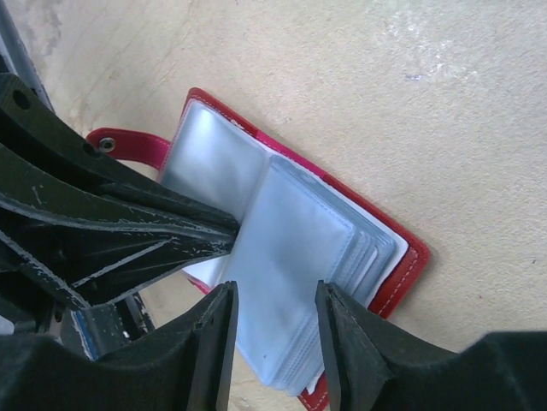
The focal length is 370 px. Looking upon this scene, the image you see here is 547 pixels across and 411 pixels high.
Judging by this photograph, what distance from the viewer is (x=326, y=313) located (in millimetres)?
134

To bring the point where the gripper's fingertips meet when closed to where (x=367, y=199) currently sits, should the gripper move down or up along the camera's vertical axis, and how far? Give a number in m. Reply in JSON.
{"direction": "up", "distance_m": 0.031}

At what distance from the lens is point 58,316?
175 mm

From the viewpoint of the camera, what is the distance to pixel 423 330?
0.484 ft

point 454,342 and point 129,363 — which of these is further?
point 454,342

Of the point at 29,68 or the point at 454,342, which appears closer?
the point at 454,342

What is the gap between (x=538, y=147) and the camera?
0.12 m

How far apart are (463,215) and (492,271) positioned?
0.073 ft

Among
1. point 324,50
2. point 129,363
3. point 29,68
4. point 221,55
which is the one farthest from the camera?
point 29,68

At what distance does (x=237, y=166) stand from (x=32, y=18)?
313 millimetres

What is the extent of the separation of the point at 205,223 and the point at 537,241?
5.44 inches

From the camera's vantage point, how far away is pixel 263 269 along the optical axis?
0.587 ft

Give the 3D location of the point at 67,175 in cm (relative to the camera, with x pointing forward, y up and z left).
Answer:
(15.6, 1.3, 8.6)

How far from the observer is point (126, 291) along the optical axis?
0.615 ft

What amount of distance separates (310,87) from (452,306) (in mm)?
111

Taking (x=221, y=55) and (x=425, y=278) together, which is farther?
(x=221, y=55)

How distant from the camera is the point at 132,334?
292 mm

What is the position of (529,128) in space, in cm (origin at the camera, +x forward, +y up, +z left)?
(12.0, 2.5, -8.5)

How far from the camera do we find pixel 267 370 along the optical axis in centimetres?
17.9

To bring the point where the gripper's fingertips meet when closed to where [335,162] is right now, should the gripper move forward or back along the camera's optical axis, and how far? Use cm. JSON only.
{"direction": "forward", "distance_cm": 1.9}

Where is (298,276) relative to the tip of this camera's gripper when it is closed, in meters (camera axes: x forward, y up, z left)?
(0.019, -0.004, -0.010)

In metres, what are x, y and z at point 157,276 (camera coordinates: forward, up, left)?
(0.191, -0.037, 0.059)

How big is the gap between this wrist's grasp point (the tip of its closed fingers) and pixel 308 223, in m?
0.03

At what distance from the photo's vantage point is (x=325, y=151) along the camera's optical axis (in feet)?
0.56

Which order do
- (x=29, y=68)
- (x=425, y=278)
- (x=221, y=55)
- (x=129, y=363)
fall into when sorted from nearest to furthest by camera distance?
(x=129, y=363) < (x=425, y=278) < (x=221, y=55) < (x=29, y=68)

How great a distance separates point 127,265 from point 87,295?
0.074 feet

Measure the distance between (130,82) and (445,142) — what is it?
0.718ft
